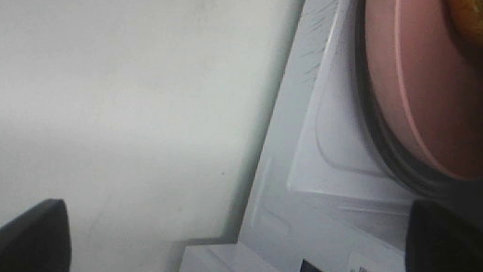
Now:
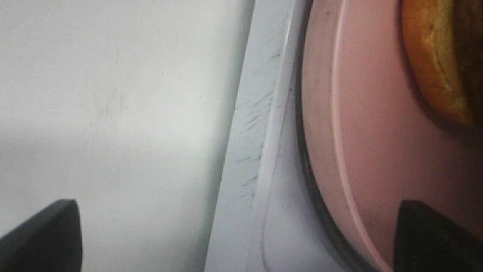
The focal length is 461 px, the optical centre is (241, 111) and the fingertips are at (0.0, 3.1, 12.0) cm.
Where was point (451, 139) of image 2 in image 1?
[471, 64]
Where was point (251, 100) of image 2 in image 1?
[317, 8]
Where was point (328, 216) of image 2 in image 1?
[379, 111]
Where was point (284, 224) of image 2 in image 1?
[334, 110]
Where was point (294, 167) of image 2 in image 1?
[348, 66]
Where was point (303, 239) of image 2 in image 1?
[347, 126]
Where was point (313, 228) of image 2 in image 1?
[355, 120]
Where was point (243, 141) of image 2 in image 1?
[308, 40]
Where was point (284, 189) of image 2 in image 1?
[338, 81]
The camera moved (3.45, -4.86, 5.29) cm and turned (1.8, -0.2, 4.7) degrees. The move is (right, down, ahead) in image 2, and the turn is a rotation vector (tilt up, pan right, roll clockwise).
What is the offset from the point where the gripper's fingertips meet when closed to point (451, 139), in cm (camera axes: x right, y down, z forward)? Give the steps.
In image 1: (471, 64)
Lens distortion: small
Without the rotation = (471, 64) rotated by (-1.8, 0.2, -4.7) degrees = (468, 60)
Disparity in y = 60 - 139 = -79 px
Pixels from centre = 60 - 111 = -51 px
Depth = (focal length * move down - pixels from centre * move ahead) / disparity = (461 * (-4.86) - (-51) * 5.29) / (-79) = (-2240.46 - (-269.79)) / (-79) = -1970.67 / (-79) = 24.9 cm
Right of the camera = (x - centre x) * depth / focal length = (451 - 241) * 24.9 / 461 = 11.3 cm
Down from the camera = (y - centre y) * depth / focal length = (139 - 111) * 24.9 / 461 = 1.5 cm
From the fingertips = (right, down, depth) - fingertips = (11.3, 1.5, 24.9) - (0.0, 3.1, 12.0) = (11.3, -1.6, 12.9) cm
Between the fingers? no
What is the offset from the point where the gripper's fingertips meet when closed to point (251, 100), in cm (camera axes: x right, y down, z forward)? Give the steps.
In image 1: (317, 8)
Lens distortion: small
Without the rotation = (317, 8) rotated by (-1.8, 0.2, -4.7) degrees = (310, 17)
Disparity in y = 17 - 100 = -83 px
Pixels from centre = 17 - 111 = -94 px
Depth = (focal length * move down - pixels from centre * move ahead) / disparity = (461 * (-4.86) - (-94) * 5.29) / (-83) = (-2240.46 - (-497.26)) / (-83) = -1743.2 / (-83) = 21.0 cm
Right of the camera = (x - centre x) * depth / focal length = (251 - 241) * 21.0 / 461 = 0.5 cm
Down from the camera = (y - centre y) * depth / focal length = (100 - 111) * 21.0 / 461 = -0.5 cm
From the fingertips = (right, down, depth) - fingertips = (0.5, -0.5, 21.0) - (0.0, 3.1, 12.0) = (0.5, -3.6, 9.0) cm
Between the fingers? no
